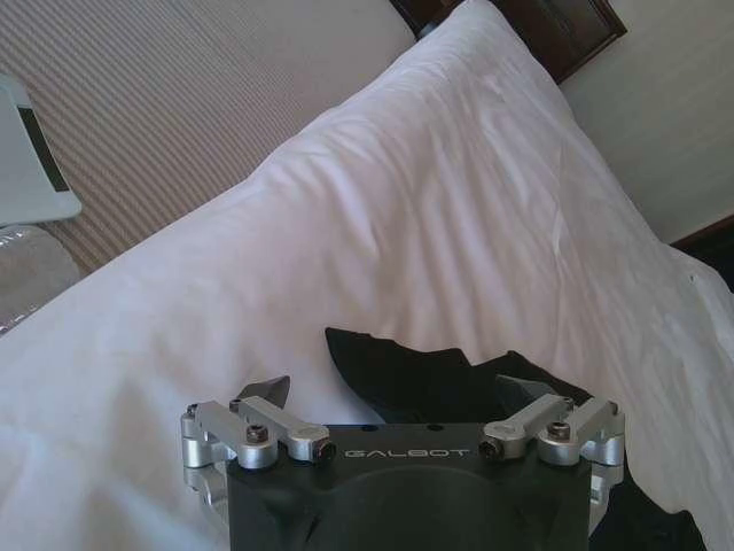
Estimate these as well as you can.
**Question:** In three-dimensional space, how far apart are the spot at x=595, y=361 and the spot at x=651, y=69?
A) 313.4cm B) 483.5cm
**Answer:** A

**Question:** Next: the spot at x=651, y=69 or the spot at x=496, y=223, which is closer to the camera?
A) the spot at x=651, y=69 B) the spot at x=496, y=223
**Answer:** B

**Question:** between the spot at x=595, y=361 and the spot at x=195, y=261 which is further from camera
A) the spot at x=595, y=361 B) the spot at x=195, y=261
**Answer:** A

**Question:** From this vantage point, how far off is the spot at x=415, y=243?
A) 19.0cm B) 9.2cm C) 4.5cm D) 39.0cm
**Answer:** D

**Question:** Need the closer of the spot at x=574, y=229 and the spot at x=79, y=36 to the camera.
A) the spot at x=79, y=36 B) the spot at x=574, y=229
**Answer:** A

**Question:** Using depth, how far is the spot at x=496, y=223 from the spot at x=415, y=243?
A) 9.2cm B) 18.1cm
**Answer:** B

